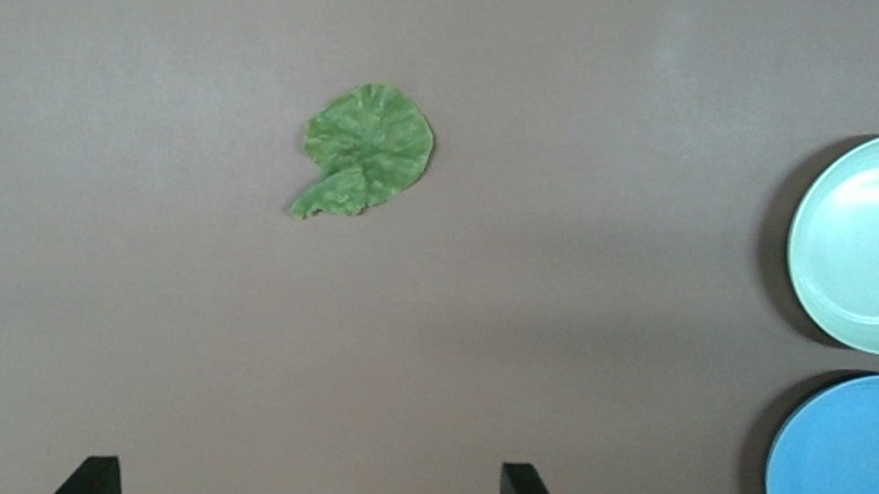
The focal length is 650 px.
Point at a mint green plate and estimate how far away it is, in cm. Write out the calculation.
Pixel: (833, 250)
Opposite edges: (833, 163), (833, 336)
Size in pixels = 336 - 163 = 173 px
Actual size ≈ 15.5 cm
Distance = focal length × actual size / size in pixels = 650 × 15.5 / 173 = 58.2 cm
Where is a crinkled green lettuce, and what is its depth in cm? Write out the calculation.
Pixel: (371, 138)
Opposite edges: (329, 107), (377, 203)
Size in pixels = √((377 - 329)² + (203 - 107)²) = 107 px
Actual size ≈ 9.8 cm
Distance = focal length × actual size / size in pixels = 650 × 9.8 / 107 = 59.5 cm
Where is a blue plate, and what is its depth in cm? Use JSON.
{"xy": [821, 476], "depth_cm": 60.8}
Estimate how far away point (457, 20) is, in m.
0.581
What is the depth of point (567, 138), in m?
0.589
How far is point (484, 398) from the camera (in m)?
0.623
